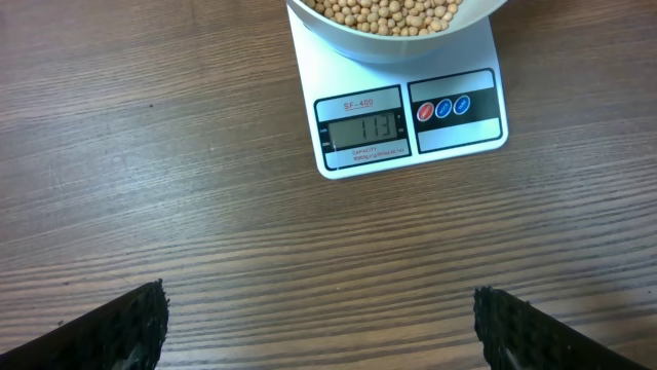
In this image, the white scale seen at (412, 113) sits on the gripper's right.
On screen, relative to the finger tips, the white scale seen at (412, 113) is higher.
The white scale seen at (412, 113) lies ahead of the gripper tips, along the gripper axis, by 18.4 cm.
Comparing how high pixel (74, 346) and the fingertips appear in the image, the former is lower.
